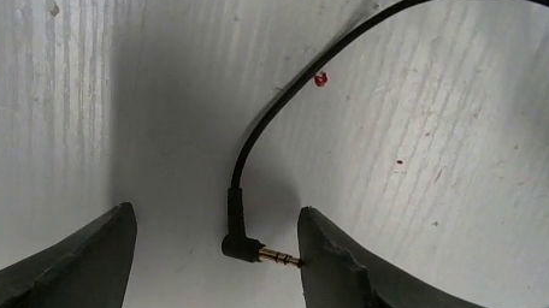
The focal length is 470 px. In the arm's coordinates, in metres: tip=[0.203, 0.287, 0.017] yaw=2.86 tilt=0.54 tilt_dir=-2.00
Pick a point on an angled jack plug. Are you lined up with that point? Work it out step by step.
Angled jack plug: at (253, 252)
Spot straight below the gripper: (214, 213)
Error right in the image ≈ 0.013 m
Error up in the image ≈ -0.011 m
Image right, in the arm's axes = (cos(yaw), sin(yaw)) = (cos(2.86), sin(2.86)) = (-0.961, 0.278)
Image up, in the arm's axes = (-sin(yaw), cos(yaw)) = (-0.278, -0.961)
Move = error right · image right + error up · image up = 0.013 · (-0.961, 0.278) + (-0.011) · (-0.278, -0.961) = (-0.009, 0.014) m
Goal = tip + move = (0.203, 0.287) + (-0.009, 0.014) = (0.194, 0.301) m
Distance to move = √((-0.009)² + 0.014²) = 0.017 m
Lined up (within 0.02 m)? 0.017 < 0.02, so yes
